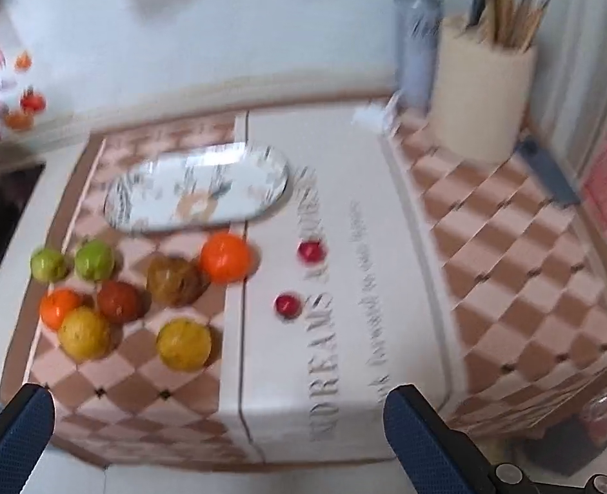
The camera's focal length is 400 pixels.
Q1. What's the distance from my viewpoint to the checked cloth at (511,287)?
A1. Roughly 45.5 centimetres.

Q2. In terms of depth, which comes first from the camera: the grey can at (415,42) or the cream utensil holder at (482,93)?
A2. The cream utensil holder is closer.

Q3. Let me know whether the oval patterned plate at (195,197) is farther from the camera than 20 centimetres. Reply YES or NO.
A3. YES

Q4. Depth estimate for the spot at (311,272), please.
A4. It's 48.4 centimetres away.

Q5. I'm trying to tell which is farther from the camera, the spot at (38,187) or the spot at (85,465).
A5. The spot at (85,465) is the farther one.

